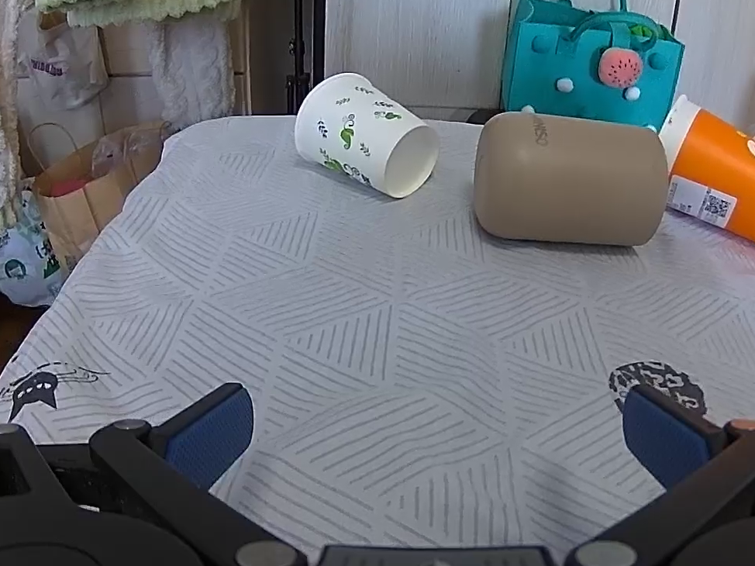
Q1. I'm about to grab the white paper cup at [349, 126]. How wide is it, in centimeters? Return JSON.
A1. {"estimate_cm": 6.0}

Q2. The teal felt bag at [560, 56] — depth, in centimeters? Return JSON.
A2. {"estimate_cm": 87.6}

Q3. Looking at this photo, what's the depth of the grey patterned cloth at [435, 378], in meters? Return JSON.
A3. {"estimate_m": 0.245}

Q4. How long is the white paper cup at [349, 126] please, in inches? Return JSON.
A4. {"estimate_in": 3.9}

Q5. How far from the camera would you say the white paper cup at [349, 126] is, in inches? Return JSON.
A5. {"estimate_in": 14.4}

